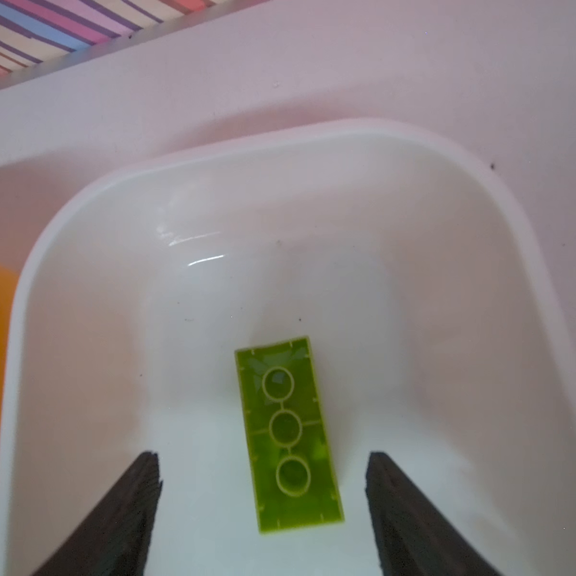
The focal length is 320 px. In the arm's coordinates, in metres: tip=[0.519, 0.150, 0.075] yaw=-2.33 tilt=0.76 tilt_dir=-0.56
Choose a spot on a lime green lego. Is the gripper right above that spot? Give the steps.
Lime green lego: at (297, 495)
Spot straight below the gripper: (271, 448)
Offset right in the picture ≈ 0.010 m
Offset up in the picture ≈ -0.015 m
Picture right, in the arm's axes = (cos(yaw), sin(yaw)) = (cos(-2.33), sin(-2.33)) = (-0.688, -0.725)
Picture up, in the arm's axes = (-sin(yaw), cos(yaw)) = (0.725, -0.688)
Move = offset right × picture right + offset up × picture up = 0.010 × (-0.688, -0.725) + (-0.015) × (0.725, -0.688) = (-0.018, 0.003) m
New position = tip + move = (0.519, 0.150) + (-0.018, 0.003) = (0.501, 0.153) m
Length of the move = √((-0.018)² + 0.003²) = 0.018 m
Lined up (within 0.02 m)? 0.018 < 0.02, so yes
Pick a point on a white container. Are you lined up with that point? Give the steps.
White container: at (345, 233)
Spot straight below the gripper: (271, 448)
Offset right in the picture ≈ 0.036 m
Offset up in the picture ≈ 0.087 m
Picture right, in the arm's axes = (cos(yaw), sin(yaw)) = (cos(-2.33), sin(-2.33)) = (-0.688, -0.725)
Picture up, in the arm's axes = (-sin(yaw), cos(yaw)) = (0.725, -0.688)
Move = offset right × picture right + offset up × picture up = 0.036 × (-0.688, -0.725) + 0.087 × (0.725, -0.688) = (0.038, -0.086) m
New position = tip + move = (0.519, 0.150) + (0.038, -0.086) = (0.557, 0.064) m
Length of the move = √(0.038² + (-0.086)²) = 0.094 m
Lined up (within 0.02 m)? 0.094 ≥ 0.02, so no
